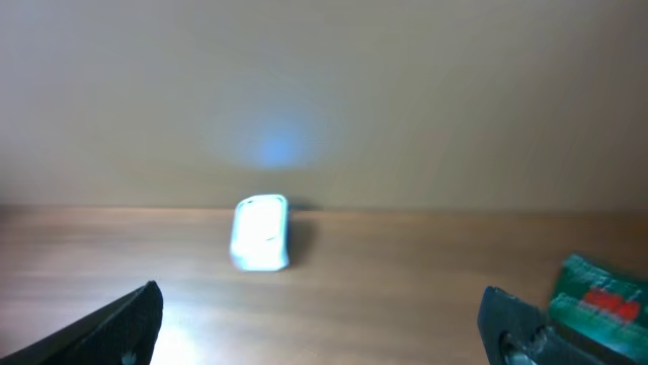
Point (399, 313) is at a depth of 20.9 in.
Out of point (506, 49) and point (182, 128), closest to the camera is point (506, 49).
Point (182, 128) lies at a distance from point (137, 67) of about 4.9 in.
